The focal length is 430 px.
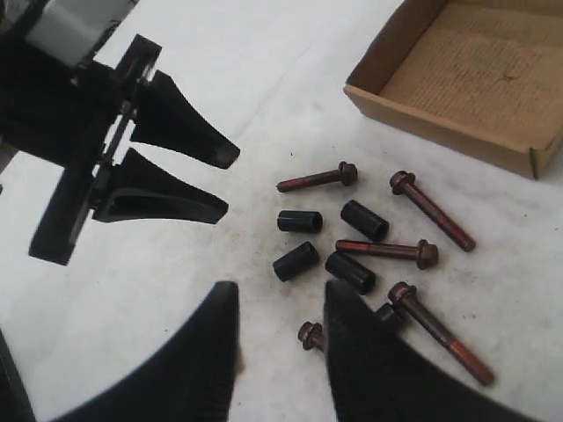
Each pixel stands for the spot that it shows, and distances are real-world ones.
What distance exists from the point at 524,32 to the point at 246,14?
0.320 m

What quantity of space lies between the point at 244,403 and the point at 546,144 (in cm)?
26.6

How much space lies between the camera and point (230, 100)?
477mm

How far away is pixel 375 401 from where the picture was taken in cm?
6.9

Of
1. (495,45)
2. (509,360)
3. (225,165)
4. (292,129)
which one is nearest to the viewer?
(509,360)

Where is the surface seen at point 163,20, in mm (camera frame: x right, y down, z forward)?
(-175, -251, 638)

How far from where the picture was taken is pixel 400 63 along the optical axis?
0.376 meters

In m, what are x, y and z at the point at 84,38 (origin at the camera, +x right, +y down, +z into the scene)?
(-0.082, -0.063, 0.180)

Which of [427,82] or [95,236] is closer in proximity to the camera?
[427,82]

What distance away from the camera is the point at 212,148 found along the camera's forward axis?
0.291 metres

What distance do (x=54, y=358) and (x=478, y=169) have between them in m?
0.436

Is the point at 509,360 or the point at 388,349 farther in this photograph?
the point at 509,360

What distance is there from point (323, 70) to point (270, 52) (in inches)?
3.28

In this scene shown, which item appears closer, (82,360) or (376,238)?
(376,238)

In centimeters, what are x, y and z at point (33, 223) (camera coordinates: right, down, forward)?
(-33.0, 4.3, 57.7)

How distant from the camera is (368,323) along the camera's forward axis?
3.61 inches

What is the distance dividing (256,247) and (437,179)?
6.22 inches

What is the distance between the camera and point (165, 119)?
275 millimetres

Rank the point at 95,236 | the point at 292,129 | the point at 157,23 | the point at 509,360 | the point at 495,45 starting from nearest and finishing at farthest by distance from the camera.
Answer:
the point at 509,360, the point at 495,45, the point at 292,129, the point at 95,236, the point at 157,23

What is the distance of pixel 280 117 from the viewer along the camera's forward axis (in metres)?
0.426

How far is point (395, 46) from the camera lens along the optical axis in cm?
36.7

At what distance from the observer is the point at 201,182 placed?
1.456 ft

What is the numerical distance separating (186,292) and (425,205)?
223 mm
